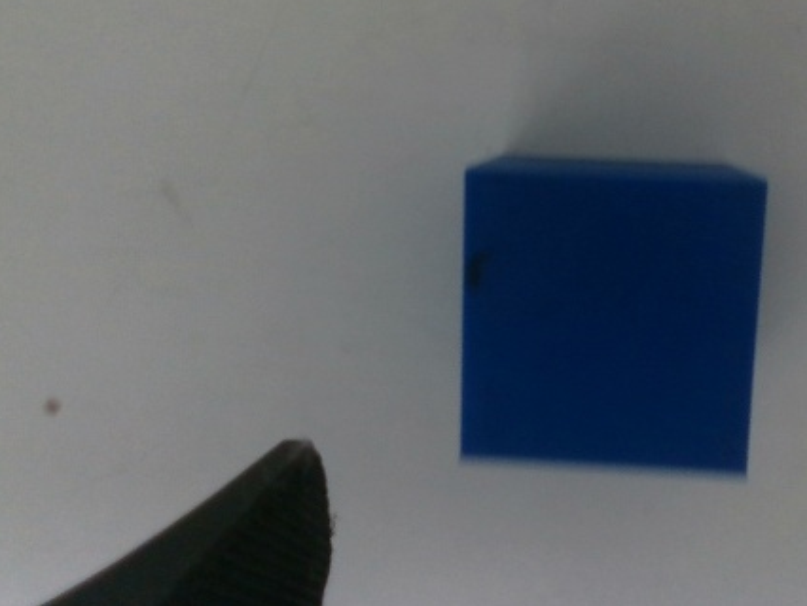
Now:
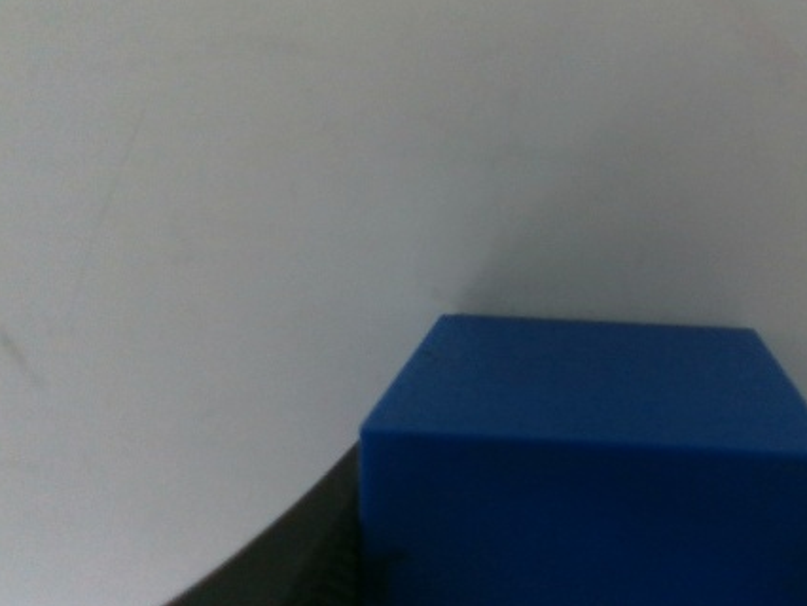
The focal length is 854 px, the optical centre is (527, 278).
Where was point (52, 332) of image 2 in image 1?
[202, 182]
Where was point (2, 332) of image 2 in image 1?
[165, 182]
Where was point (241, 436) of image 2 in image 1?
[343, 260]
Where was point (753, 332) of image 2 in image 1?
[726, 165]
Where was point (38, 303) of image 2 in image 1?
[193, 160]
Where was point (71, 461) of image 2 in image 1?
[213, 282]
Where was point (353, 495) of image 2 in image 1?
on the gripper
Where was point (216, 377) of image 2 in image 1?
[326, 215]
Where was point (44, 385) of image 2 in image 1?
[195, 223]
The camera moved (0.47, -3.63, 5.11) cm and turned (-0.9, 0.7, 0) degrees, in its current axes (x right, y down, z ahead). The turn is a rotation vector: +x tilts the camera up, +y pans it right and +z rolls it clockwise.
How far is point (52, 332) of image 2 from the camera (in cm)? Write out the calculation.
Same point in image 1: (202, 182)
Lens distortion: small
With the camera's turn undone = (202, 182) rotated by (0.9, -0.7, 0) degrees = (189, 168)
Disparity in y = 168 - 332 = -164 px
Pixels from centre = 168 - 278 = -110 px
Depth = (focal length * move down - pixels from centre * move ahead) / disparity = (854 * (-3.63) - (-110) * 5.11) / (-164) = (-3100.02 - (-562.1)) / (-164) = -2537.92 / (-164) = 15.5 cm
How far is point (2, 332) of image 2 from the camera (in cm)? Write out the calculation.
Same point in image 1: (165, 182)
Lens distortion: small
With the camera's turn undone = (165, 182) rotated by (0.9, -0.7, 0) degrees = (152, 168)
Disparity in y = 168 - 332 = -164 px
Pixels from centre = 168 - 278 = -110 px
Depth = (focal length * move down - pixels from centre * move ahead) / disparity = (854 * (-3.63) - (-110) * 5.11) / (-164) = (-3100.02 - (-562.1)) / (-164) = -2537.92 / (-164) = 15.5 cm
